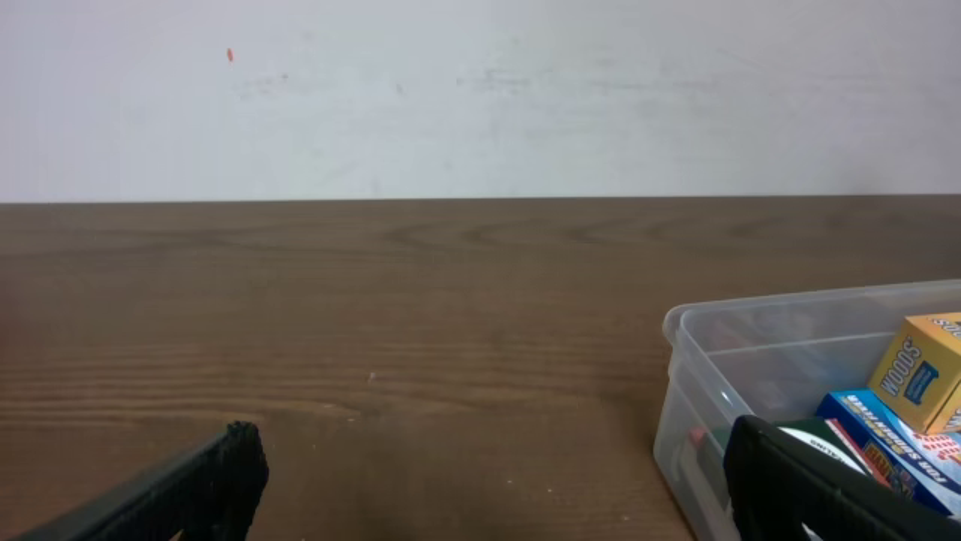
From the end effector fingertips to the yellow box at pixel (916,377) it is 308 millimeters.
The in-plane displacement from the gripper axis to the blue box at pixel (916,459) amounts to 234 millimeters right and 134 millimeters down.
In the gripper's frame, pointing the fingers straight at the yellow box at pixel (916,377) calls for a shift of 248 millimeters right and 104 millimeters down.
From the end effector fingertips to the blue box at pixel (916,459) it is 295 millimeters.
